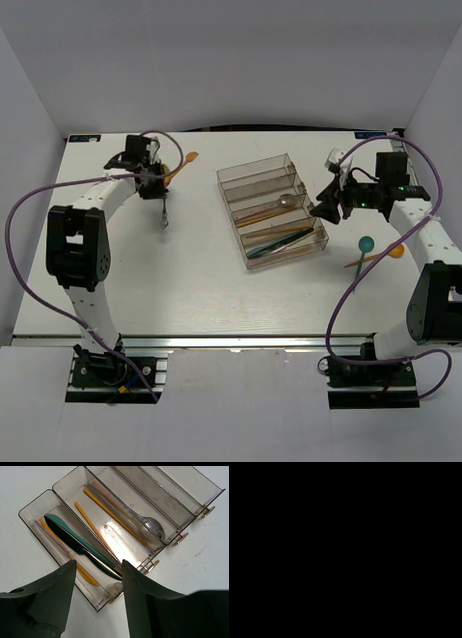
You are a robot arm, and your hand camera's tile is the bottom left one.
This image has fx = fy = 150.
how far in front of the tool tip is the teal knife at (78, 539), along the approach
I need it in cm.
13.2 centimeters
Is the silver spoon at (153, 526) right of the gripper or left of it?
right
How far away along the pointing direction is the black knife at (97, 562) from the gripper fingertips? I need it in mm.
89 millimeters
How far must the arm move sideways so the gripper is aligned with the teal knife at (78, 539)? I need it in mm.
left 51 millimeters
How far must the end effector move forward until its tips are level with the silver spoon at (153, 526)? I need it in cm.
16.1 centimeters
